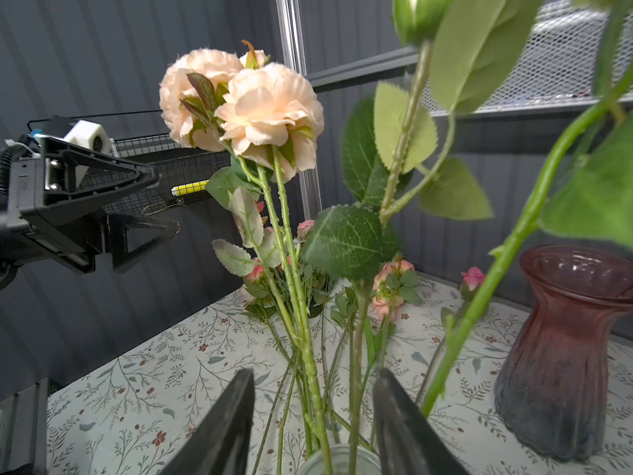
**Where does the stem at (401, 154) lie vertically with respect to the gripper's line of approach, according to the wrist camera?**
Up by 6.0 cm

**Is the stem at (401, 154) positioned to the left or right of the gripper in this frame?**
Right

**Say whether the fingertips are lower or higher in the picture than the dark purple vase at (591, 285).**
Lower

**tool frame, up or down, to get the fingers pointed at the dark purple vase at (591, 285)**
Down

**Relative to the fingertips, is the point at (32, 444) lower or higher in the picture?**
Lower

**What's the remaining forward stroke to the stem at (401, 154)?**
7.4 cm

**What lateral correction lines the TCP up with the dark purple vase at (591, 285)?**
Right by 29.3 cm

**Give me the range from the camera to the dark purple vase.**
27.9 cm

